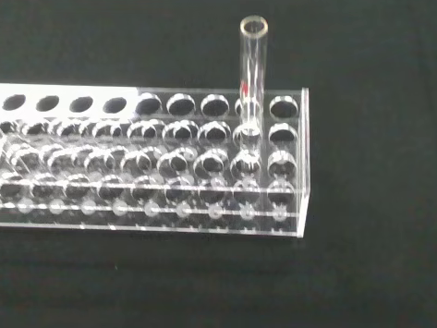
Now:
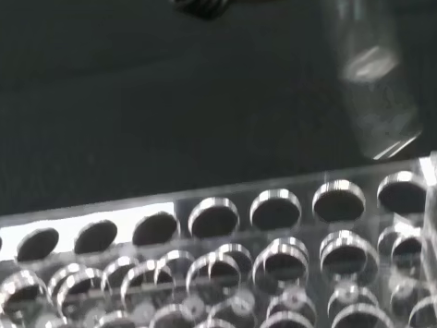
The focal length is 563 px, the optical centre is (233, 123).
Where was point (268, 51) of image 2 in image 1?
out of view
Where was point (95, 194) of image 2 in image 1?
[92, 76]
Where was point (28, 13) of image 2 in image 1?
out of view
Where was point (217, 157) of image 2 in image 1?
[177, 65]
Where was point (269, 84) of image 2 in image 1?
[221, 19]
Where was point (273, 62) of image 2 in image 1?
[227, 3]
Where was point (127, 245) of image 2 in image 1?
[111, 112]
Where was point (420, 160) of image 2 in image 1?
[302, 89]
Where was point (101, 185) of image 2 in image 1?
[96, 71]
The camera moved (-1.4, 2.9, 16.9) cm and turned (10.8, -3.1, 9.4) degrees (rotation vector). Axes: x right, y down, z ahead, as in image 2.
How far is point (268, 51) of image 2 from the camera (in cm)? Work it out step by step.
Match in image 1: out of view, so can't triangulate
Depth by eye ~ 40.0 cm
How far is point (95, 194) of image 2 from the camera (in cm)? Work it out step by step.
Match in image 1: (92, 76)
Lens distortion: small
With the camera's turn undone = (92, 76) rotated by (-10.8, 3.1, -9.4) degrees = (126, 203)
Disparity in x = 126 - 95 = 31 px
Pixels from centre = 126 - 233 = -107 px
Depth = (focal length * move right - pixels from centre * move ahead) / disparity = (563 * (-1.4) - (-107) * 16.9) / 31 = (-788.2 - (-1808.3)) / 31 = 1020.1 / 31 = 32.9 cm
